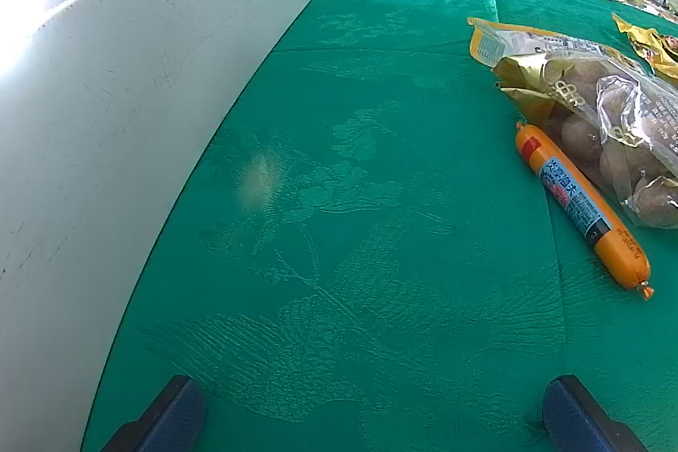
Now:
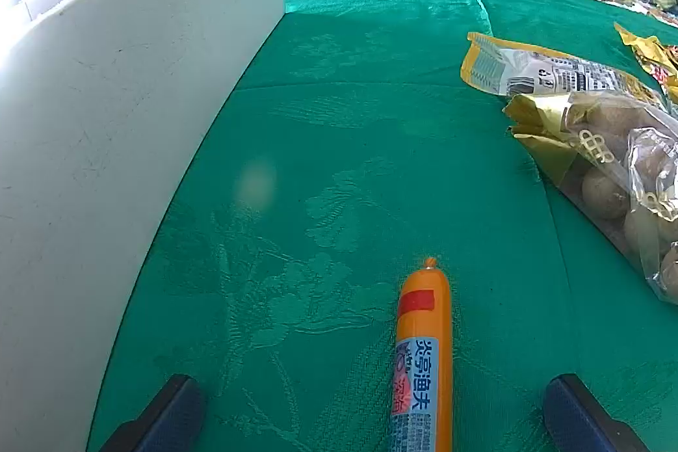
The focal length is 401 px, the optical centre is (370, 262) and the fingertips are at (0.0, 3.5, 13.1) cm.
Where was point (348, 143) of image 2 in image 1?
[368, 91]
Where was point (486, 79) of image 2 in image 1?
[490, 56]
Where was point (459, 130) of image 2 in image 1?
[461, 85]
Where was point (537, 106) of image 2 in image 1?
[520, 64]
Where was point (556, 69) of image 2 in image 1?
[549, 46]
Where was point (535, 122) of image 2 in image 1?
[520, 79]
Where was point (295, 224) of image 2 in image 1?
[323, 142]
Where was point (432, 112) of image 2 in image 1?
[439, 72]
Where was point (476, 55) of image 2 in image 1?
[480, 37]
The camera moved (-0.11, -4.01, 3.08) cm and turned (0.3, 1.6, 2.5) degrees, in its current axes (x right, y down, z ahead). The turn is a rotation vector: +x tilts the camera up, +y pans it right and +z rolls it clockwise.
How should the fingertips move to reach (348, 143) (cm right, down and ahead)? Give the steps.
Same point in image 1: (368, 91)
Lens distortion: too large to triangulate
Depth by eye ≈ 18.3 cm
Right of the camera ≈ -1.0 cm
Down from the camera ≈ -5.6 cm
Offset = (right, down, depth) - fingertips = (-1.0, -5.6, 18.3) - (0.0, 3.5, 13.1) = (-1.0, -9.1, 5.2) cm
Would closing now pinch that exact spot? no
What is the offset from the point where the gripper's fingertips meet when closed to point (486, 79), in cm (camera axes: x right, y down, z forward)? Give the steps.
Same point in image 1: (490, 56)
Lens distortion: too large to triangulate
Depth by eye ≈ 18.7 cm
Right of the camera ≈ 6.0 cm
Down from the camera ≈ -9.6 cm
Offset = (right, down, depth) - fingertips = (6.0, -9.6, 18.7) - (0.0, 3.5, 13.1) = (6.0, -13.1, 5.6) cm
Would closing now pinch that exact spot? no
